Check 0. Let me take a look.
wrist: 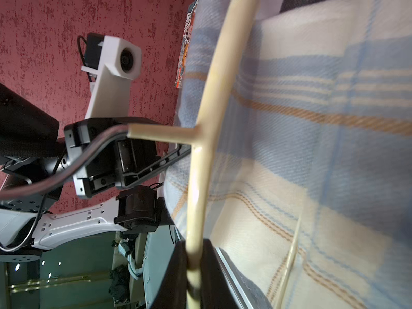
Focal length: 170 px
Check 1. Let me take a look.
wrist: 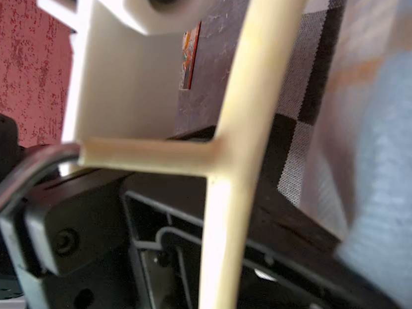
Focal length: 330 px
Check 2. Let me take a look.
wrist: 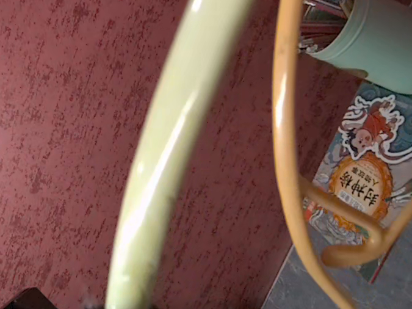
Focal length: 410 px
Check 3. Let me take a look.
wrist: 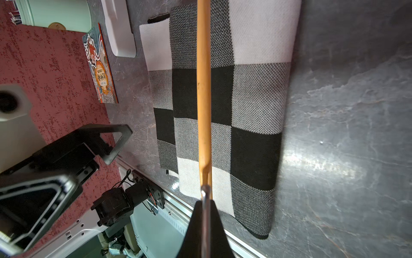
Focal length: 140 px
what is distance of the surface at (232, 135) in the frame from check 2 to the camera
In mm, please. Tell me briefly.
It's 750 mm away.
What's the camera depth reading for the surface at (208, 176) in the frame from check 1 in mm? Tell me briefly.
66 mm.
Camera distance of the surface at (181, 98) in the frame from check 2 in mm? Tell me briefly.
About 58 mm from the camera.
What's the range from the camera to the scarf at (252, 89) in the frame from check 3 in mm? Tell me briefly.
Approximately 163 mm.
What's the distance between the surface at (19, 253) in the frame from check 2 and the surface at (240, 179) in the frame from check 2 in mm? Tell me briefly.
Straight line: 415 mm.
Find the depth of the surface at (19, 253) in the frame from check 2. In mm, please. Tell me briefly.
Maybe 710 mm.
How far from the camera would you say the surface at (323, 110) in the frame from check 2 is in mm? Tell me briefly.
It's 784 mm away.
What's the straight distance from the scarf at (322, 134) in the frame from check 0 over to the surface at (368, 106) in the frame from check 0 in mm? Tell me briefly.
Somewhere around 27 mm.
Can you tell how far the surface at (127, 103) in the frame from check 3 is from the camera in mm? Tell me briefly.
I'd say 455 mm.
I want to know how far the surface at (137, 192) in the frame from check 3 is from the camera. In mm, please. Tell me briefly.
Depth: 469 mm.
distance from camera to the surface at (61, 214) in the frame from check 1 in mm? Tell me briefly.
It's 93 mm away.
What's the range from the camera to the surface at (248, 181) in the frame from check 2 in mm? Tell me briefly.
I'd say 790 mm.
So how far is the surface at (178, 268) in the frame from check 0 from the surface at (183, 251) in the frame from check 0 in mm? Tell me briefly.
approx 10 mm
